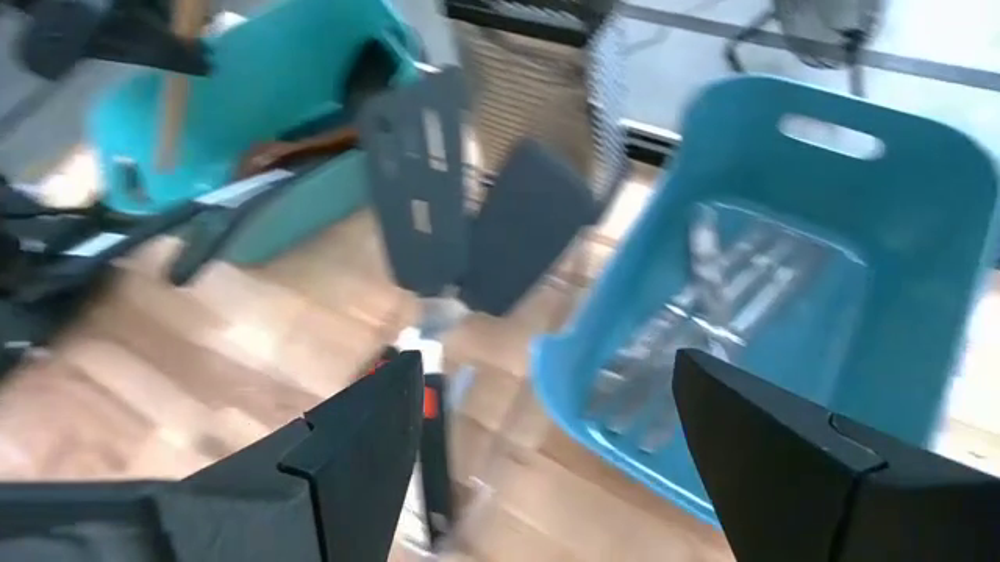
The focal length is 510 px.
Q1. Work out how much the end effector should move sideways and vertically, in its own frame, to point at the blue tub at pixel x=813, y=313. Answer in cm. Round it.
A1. 21 right, then 10 down

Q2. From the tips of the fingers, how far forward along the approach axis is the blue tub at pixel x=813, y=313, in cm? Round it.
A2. 25

